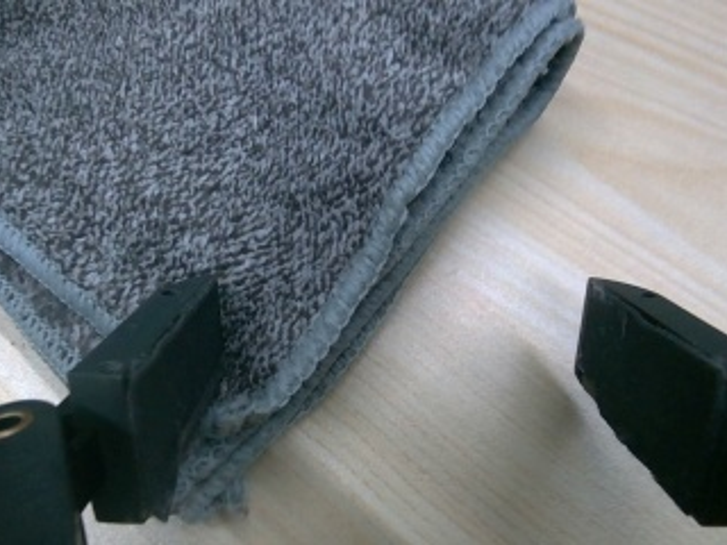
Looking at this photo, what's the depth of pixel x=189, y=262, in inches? 3.7
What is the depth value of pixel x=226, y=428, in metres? 0.083
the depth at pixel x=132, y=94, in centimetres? 11.4
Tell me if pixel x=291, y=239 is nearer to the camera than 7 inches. yes
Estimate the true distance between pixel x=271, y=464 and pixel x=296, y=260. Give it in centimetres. 4.3
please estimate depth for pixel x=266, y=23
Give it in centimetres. 11.4
